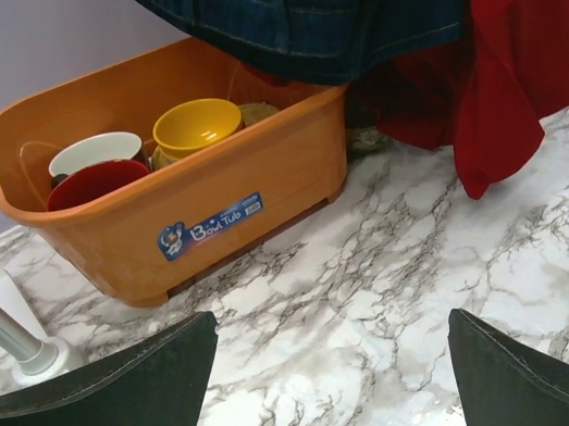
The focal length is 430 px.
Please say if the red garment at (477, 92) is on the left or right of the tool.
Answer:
right
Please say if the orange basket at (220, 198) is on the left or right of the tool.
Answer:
left
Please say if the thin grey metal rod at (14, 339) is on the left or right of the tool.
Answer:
left
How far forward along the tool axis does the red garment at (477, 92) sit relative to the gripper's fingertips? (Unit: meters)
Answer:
0.353
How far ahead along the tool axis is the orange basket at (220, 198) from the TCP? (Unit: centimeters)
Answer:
25.5
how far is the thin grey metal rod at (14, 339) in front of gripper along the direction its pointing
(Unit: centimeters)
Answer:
11.7
